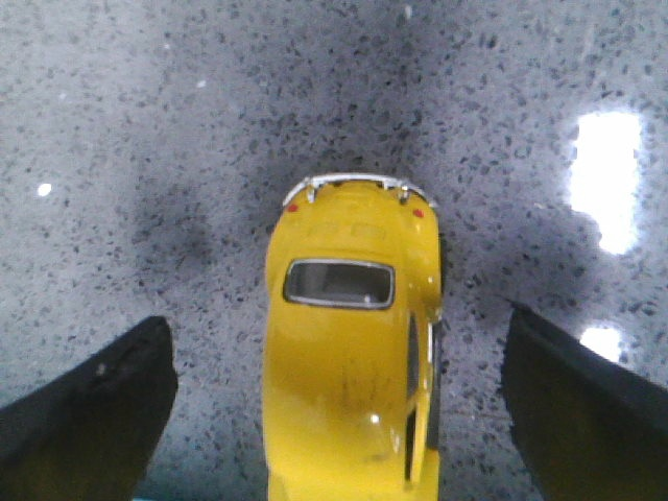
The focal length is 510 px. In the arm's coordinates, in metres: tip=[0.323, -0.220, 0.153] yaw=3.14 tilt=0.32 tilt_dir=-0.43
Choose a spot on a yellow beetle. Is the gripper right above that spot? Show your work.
Yellow beetle: pixel (351, 375)
Where the gripper would land: (332, 376)
Gap right in the image ~ 0.006 m
Gap up in the image ~ 0.005 m
Image right, in the arm's axes = (cos(yaw), sin(yaw)) = (cos(3.14), sin(3.14)) = (-1.000, 0.002)
Image up, in the arm's axes = (-sin(yaw), cos(yaw)) = (-0.002, -1.000)
Move = gap right * image right + gap up * image up = 0.006 * (-1.000, 0.002) + 0.005 * (-0.002, -1.000) = (-0.006, -0.005) m
New position = tip + move = (0.323, -0.220) + (-0.006, -0.005) = (0.317, -0.225) m
Distance to move = sqrt((-0.006)**2 + (-0.005)**2) = 0.008 m
Lined up (within 0.02 m)? 0.008 < 0.02, so yes
